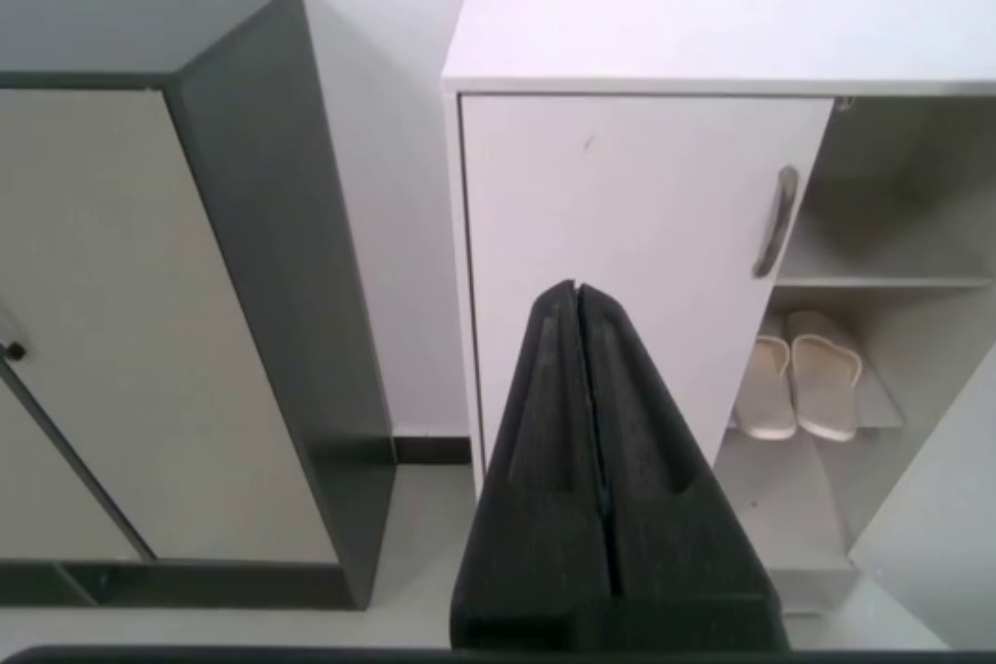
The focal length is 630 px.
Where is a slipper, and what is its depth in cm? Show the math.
Position in the image: (824, 369)
Opposite edges: (792, 378), (860, 372)
Span in the image = sqrt((860 - 792)^2 + (378 - 372)^2) = 68 px
Real span ≈ 8.1 cm
Distance from the camera = focal length * real span / span in the image = 630 * 8.1 / 68 = 75.0 cm
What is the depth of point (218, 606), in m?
0.91
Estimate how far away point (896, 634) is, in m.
0.87
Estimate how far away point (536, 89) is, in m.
0.39
